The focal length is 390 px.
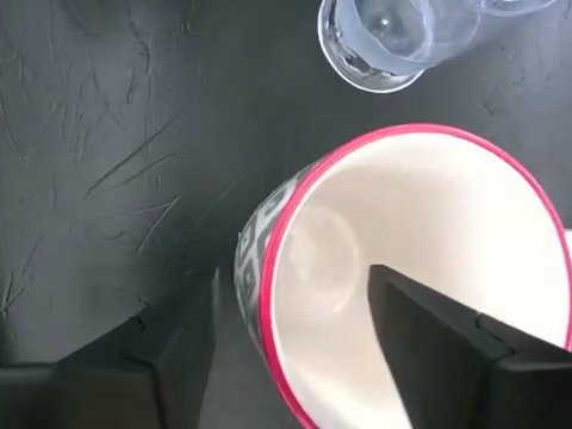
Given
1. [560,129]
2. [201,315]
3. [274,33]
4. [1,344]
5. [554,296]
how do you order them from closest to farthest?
[201,315], [554,296], [1,344], [274,33], [560,129]

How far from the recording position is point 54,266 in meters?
0.162

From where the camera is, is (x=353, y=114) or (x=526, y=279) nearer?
(x=526, y=279)

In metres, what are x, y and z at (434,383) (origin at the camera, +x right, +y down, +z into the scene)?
(0.028, 0.032, 0.075)

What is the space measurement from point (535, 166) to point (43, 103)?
263 mm

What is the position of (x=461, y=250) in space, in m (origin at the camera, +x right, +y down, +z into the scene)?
(0.054, 0.011, 0.122)

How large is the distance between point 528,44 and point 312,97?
13.9cm

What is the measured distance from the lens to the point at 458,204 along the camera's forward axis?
0.118m

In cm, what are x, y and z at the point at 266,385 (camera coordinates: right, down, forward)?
(-1.0, 8.3, 18.5)

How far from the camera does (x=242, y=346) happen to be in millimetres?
182

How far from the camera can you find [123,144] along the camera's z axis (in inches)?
6.78

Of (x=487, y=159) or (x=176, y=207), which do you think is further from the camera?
(x=176, y=207)

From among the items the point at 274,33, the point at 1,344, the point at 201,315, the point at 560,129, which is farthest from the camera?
the point at 560,129

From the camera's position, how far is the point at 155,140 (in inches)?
6.94

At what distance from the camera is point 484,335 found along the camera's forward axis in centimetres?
6.7

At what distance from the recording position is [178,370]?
0.067 m

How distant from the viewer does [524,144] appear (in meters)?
0.231

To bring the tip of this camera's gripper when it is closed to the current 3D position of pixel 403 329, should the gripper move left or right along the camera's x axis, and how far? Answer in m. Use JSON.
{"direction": "right", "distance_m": 0.023}

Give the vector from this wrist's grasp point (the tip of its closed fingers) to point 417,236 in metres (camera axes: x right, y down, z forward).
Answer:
(0.042, -0.013, 0.026)

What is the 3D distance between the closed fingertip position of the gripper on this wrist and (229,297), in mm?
79

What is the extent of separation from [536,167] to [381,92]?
10.5 centimetres

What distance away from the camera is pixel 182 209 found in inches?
7.02

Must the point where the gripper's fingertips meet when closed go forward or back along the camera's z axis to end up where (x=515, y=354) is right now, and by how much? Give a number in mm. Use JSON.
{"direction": "back", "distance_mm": 49}

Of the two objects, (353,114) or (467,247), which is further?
(353,114)

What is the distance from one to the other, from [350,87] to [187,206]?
104 mm

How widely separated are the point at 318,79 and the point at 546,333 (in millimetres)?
148

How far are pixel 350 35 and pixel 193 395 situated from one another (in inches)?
7.13
